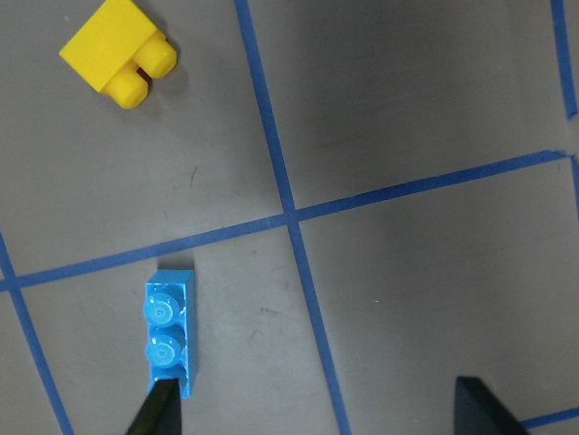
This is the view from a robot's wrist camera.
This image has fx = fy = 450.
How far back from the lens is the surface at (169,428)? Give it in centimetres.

13.0 cm

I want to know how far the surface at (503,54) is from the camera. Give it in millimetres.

357 mm

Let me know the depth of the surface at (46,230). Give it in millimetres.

366 mm

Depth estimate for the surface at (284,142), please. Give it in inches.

14.2 in

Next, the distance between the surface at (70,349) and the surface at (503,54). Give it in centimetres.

43.2 cm

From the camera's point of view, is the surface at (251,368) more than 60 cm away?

no

